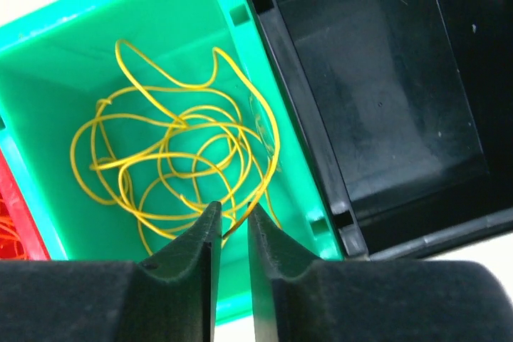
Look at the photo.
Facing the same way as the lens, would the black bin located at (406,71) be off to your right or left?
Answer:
right
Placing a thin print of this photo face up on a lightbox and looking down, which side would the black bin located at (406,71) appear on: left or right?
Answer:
right
